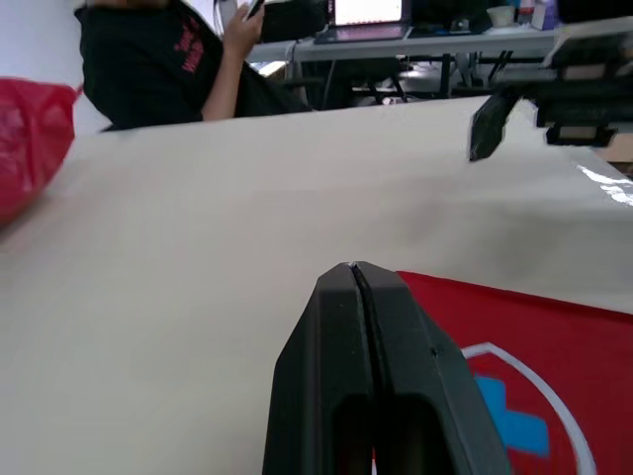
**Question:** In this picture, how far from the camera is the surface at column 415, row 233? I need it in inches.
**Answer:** 11.7 inches, roughly.

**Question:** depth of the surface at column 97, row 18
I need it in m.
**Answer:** I'd say 0.774 meters.

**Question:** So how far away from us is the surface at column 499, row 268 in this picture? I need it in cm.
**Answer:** Around 25.8 centimeters.

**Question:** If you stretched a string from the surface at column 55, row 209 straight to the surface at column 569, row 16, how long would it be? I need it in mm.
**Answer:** I get 470 millimeters.

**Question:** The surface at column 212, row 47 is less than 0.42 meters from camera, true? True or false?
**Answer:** false

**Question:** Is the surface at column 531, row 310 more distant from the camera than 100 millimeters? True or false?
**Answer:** true

